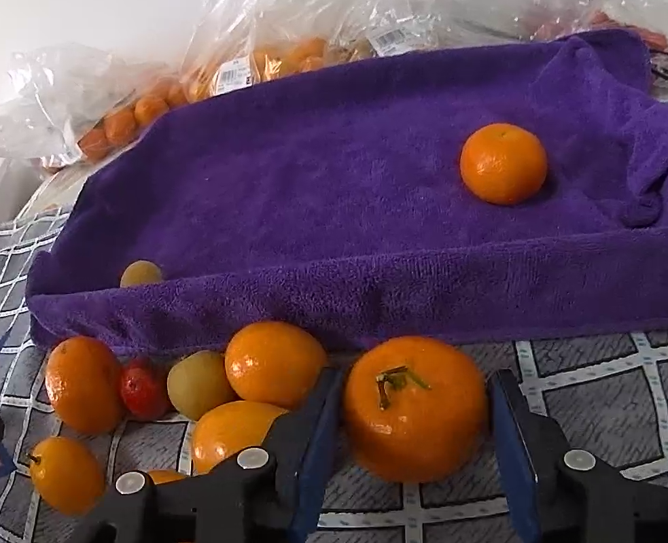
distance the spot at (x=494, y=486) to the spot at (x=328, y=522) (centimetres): 5
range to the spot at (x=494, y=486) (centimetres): 10
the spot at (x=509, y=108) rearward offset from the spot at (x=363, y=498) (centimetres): 12
